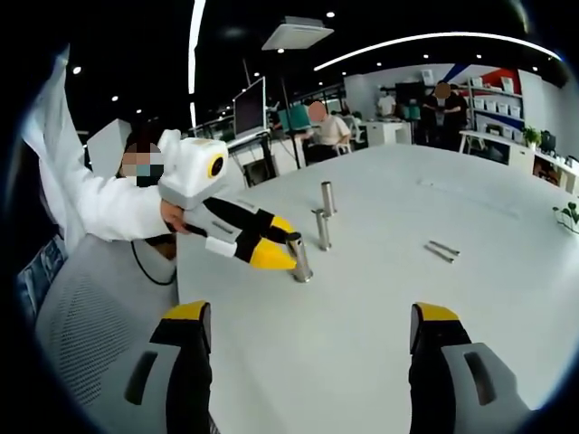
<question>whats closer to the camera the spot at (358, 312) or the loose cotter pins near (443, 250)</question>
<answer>The spot at (358, 312) is nearer.</answer>
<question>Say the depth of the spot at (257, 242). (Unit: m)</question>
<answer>Roughly 0.190 m.</answer>
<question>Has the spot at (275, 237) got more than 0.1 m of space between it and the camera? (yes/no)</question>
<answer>yes</answer>
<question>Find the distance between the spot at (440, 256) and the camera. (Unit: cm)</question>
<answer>The camera is 21.2 cm from the spot at (440, 256).</answer>
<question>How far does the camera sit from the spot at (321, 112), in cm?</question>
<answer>Around 206.6 cm.</answer>
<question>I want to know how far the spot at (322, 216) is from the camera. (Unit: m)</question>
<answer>0.253 m from the camera.</answer>
